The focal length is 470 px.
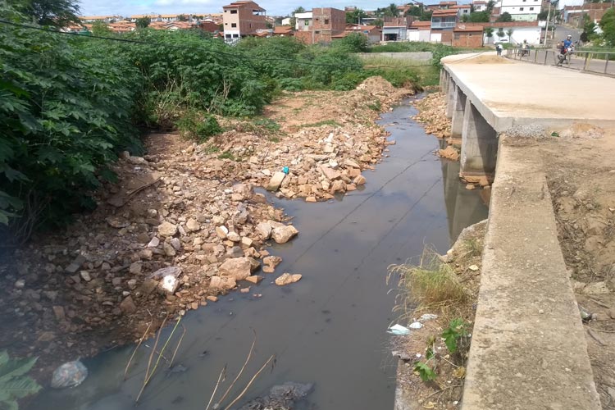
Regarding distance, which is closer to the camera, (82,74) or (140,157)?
(82,74)

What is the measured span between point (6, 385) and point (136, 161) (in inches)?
255

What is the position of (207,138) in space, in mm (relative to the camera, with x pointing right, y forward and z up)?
(-2363, 11039, 1572)

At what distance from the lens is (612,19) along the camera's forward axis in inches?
1633

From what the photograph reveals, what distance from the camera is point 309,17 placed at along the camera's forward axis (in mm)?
68125

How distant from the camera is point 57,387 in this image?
4125 millimetres

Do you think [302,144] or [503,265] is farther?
[302,144]

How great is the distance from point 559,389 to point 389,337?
246cm

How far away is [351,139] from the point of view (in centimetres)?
1211

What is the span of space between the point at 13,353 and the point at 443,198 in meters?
7.36

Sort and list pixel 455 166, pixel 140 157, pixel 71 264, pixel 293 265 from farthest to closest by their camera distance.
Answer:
pixel 455 166 → pixel 140 157 → pixel 293 265 → pixel 71 264

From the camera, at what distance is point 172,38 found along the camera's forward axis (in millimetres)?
13461

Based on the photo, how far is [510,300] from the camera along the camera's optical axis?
10.6 feet

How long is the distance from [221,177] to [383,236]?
144 inches

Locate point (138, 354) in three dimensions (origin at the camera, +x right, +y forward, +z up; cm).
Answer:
(-166, 459, -147)

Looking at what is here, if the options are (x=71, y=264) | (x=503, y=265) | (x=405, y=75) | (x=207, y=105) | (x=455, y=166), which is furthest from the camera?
(x=405, y=75)

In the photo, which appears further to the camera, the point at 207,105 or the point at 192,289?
the point at 207,105

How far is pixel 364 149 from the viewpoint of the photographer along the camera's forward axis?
11750mm

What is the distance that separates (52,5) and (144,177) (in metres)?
12.6

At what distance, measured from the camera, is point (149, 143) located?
10.6 metres

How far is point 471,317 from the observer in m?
3.98

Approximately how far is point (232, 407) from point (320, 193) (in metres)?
5.42

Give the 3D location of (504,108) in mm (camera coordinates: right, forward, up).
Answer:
(3200, 7613, 1563)
